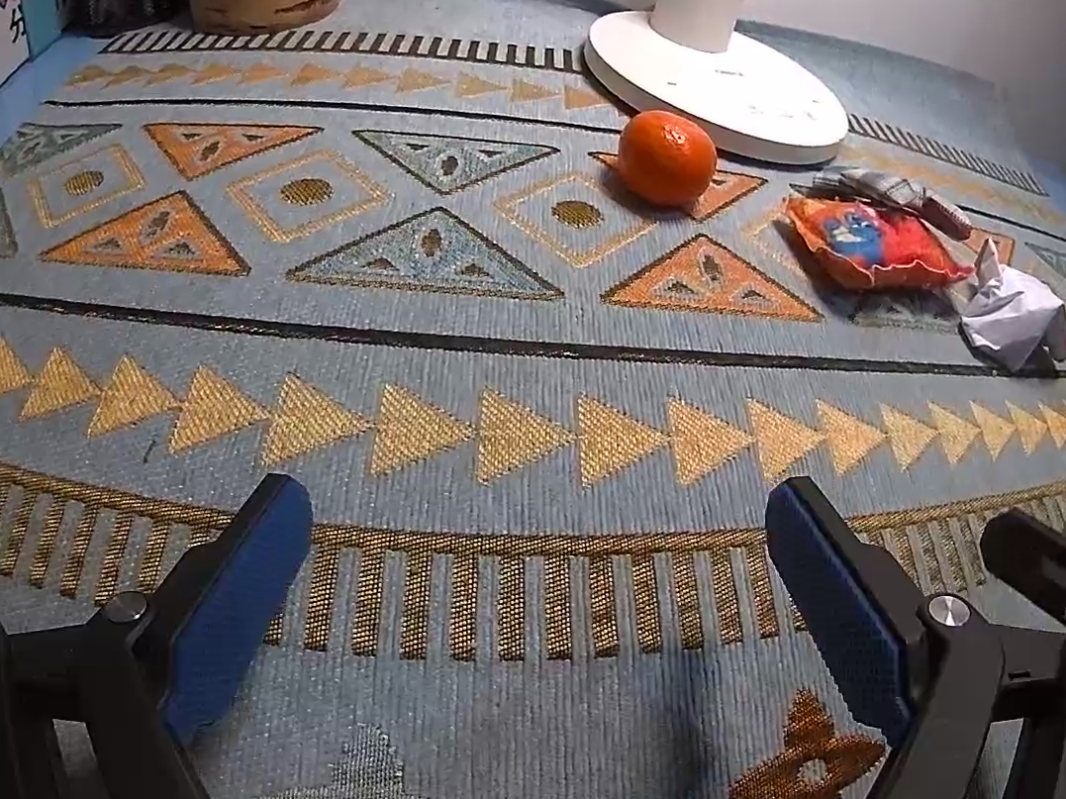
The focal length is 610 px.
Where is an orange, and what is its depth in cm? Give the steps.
Position in the image: (663, 153)
Endpoints: (619, 147), (714, 171)
Apparent size = sqrt((714 - 619)^2 + (171 - 147)^2) = 98 px
Real size: about 3.8 cm
Depth = focal length * real size / apparent size = 610 * 3.8 / 98 = 23.7 cm
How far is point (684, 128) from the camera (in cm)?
22.2
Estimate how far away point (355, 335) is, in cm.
17.0
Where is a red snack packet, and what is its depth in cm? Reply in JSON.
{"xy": [866, 248], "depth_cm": 21.2}
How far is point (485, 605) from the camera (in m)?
0.124
